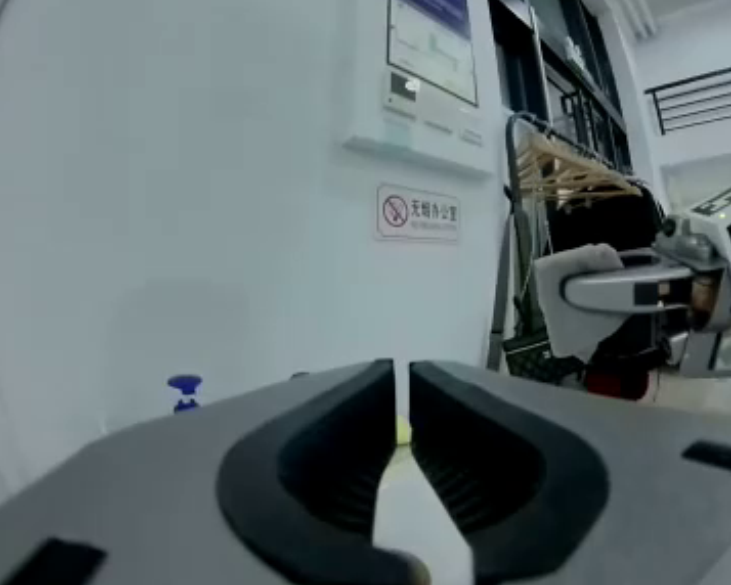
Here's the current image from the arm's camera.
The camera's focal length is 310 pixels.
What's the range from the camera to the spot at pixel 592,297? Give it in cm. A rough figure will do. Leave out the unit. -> 21
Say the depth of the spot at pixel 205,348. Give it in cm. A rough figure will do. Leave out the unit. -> 43
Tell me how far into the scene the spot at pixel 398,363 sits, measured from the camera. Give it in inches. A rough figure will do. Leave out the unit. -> 25
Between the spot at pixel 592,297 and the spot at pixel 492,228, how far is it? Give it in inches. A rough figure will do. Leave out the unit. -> 24
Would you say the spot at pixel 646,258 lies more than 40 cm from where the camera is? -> no
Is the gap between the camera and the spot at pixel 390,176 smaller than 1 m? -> yes
